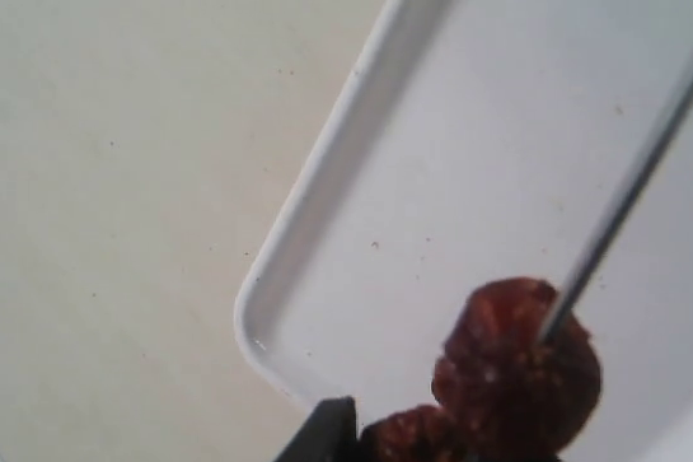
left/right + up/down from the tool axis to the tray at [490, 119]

Right 3.1 centimetres, then up 4.4 centimetres.

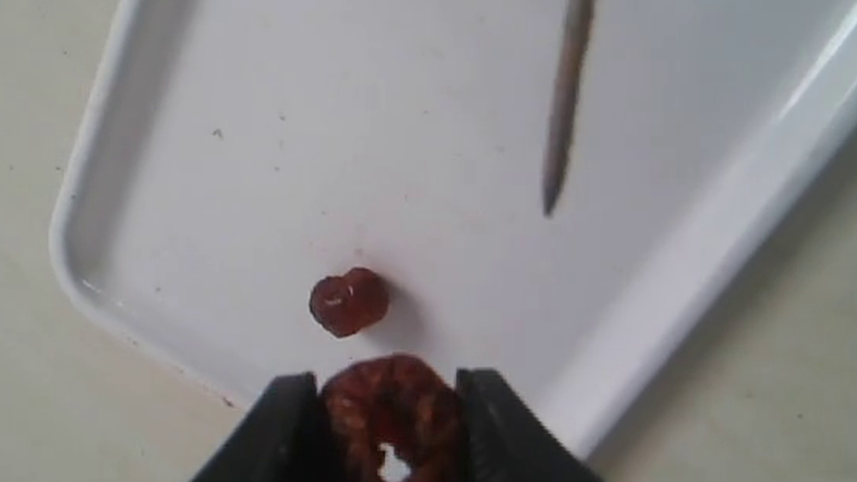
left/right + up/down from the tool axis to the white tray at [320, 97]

Left 1.8 centimetres, then up 2.6 centimetres.

